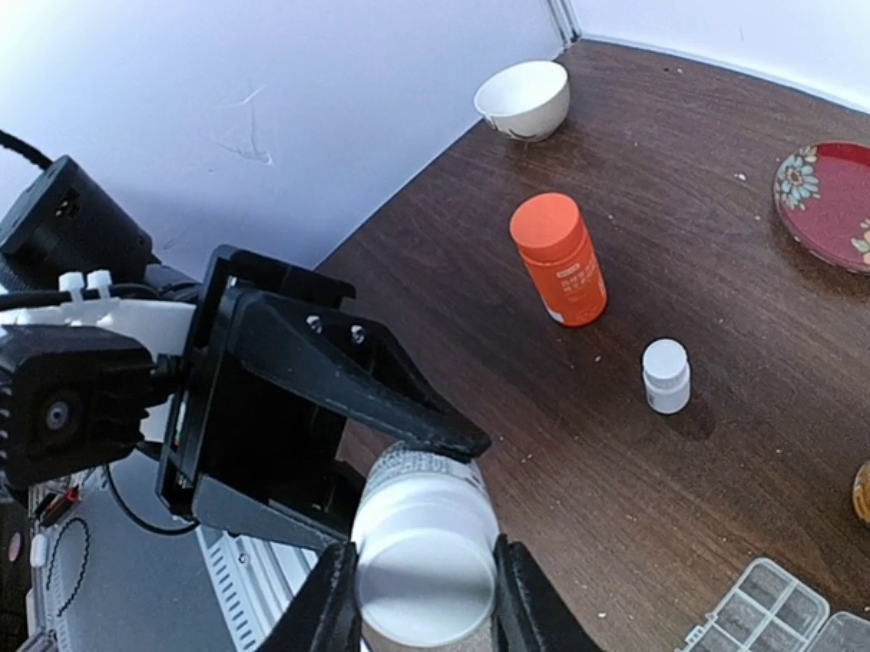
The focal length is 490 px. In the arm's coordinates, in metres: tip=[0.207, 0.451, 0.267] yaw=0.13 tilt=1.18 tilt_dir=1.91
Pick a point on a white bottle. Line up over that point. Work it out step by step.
White bottle: at (426, 523)
Where the gripper would land: (426, 564)
Offset right in the picture ≈ 0.007 m
Offset up in the picture ≈ 0.005 m
Picture right, in the arm's axes = (cos(yaw), sin(yaw)) = (cos(0.13), sin(0.13)) = (0.992, 0.130)
Picture up, in the arm's axes = (-sin(yaw), cos(yaw)) = (-0.130, 0.992)
Move = offset right * picture right + offset up * picture up = 0.007 * (0.992, 0.130) + 0.005 * (-0.130, 0.992) = (0.006, 0.006) m
Target = tip + move = (0.207, 0.451) + (0.006, 0.006) = (0.213, 0.457) m
Length of the move = sqrt(0.006^2 + 0.006^2) = 0.008 m
Lined up before moving (within 0.02 m)? 0.008 < 0.02, so yes
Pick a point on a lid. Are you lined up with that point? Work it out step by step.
Lid: at (546, 225)
Where the gripper would land: (426, 564)
Offset right in the picture ≈ 0.029 m
Offset up in the picture ≈ 0.237 m
Picture right, in the arm's axes = (cos(yaw), sin(yaw)) = (cos(0.13), sin(0.13)) = (0.992, 0.130)
Picture up, in the arm's axes = (-sin(yaw), cos(yaw)) = (-0.130, 0.992)
Move = offset right * picture right + offset up * picture up = 0.029 * (0.992, 0.130) + 0.237 * (-0.130, 0.992) = (-0.002, 0.239) m
Target = tip + move = (0.207, 0.451) + (-0.002, 0.239) = (0.205, 0.690) m
Length of the move = sqrt((-0.002)^2 + 0.239^2) = 0.239 m
Lined up (within 0.02 m)? 0.239 >= 0.02, so no
